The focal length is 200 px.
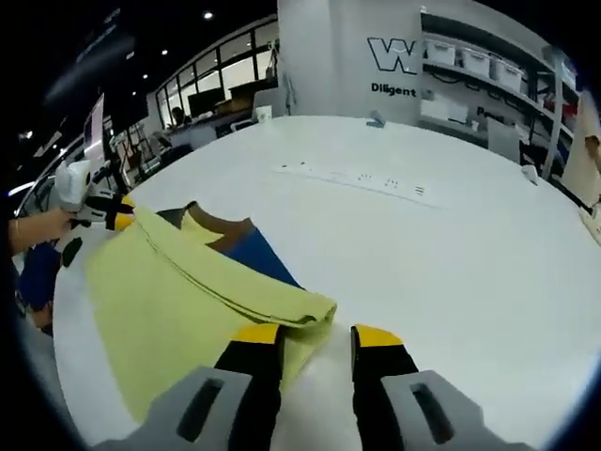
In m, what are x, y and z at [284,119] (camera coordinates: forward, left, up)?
(0.798, 0.127, 0.530)

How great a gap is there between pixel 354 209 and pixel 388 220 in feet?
0.138

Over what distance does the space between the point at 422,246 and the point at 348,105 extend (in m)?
2.512

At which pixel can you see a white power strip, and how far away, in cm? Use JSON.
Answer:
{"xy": [362, 178], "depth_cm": 28.7}

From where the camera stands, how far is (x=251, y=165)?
1.203 ft

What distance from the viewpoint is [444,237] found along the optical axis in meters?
0.184

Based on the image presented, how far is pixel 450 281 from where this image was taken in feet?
0.471

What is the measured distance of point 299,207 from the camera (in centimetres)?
24.2

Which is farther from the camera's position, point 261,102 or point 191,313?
point 261,102

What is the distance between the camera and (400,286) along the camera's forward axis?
148 mm

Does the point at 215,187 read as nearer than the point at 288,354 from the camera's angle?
No

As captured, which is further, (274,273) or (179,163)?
(179,163)

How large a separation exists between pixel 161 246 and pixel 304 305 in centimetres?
19.3

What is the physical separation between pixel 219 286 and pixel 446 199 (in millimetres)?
303

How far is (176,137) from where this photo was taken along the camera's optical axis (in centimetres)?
199.1

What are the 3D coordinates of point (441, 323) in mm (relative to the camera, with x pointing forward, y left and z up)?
(117, -99, -67)

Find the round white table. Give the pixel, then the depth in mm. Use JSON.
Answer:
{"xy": [450, 245], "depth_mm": 174}

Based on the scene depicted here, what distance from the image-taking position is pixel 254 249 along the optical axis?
18.0cm

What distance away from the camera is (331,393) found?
9.4 centimetres
